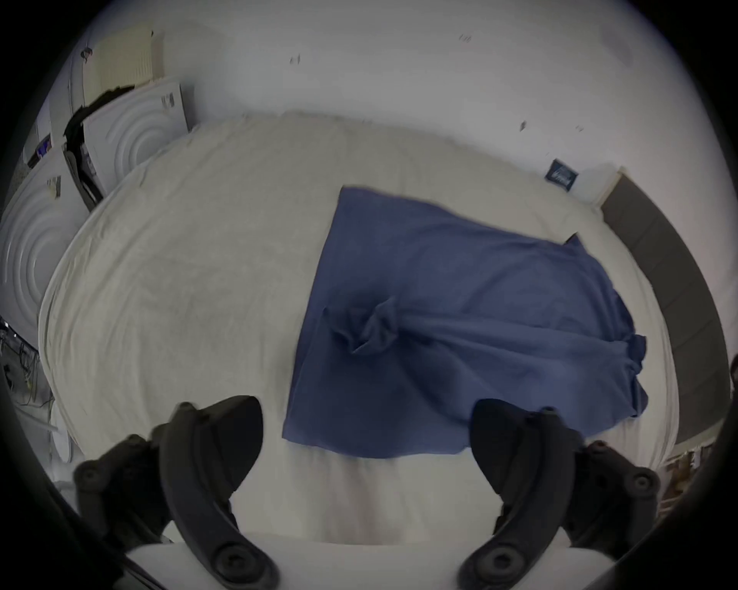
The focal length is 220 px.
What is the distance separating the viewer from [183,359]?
16.0 centimetres

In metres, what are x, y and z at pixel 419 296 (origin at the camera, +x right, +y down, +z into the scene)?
(0.052, 0.000, 0.224)

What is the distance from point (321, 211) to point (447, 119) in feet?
2.674

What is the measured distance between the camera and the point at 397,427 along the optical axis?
0.158m

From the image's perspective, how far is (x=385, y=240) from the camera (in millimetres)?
258

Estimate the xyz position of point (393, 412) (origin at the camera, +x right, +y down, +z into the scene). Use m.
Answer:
(0.020, 0.097, 0.165)

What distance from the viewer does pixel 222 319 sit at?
188 millimetres

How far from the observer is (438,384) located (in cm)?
18.0

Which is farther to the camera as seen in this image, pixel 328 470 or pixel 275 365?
pixel 275 365

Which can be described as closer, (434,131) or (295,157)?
(295,157)

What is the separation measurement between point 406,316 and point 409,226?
129 millimetres

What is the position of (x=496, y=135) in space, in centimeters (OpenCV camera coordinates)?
(53.9, -68.2, 65.7)

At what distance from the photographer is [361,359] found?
18.6 cm

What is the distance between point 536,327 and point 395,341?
192 mm

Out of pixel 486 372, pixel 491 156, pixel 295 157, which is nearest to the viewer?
pixel 486 372

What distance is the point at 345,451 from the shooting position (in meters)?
0.144

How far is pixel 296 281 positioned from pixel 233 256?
0.093 metres

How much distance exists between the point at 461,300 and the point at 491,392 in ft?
0.342

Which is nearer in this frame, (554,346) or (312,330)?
(312,330)

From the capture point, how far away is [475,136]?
692mm

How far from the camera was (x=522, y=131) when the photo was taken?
0.602 meters

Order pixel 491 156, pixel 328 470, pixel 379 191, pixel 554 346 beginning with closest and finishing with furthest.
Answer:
pixel 328 470 < pixel 554 346 < pixel 379 191 < pixel 491 156

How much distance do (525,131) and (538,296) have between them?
888mm
